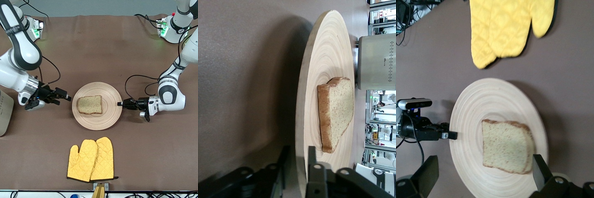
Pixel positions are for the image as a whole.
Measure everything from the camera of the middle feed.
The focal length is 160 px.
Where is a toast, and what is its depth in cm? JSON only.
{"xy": [336, 111], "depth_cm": 28.4}
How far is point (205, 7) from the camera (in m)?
0.100
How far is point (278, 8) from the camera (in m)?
0.171
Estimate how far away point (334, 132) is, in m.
0.276
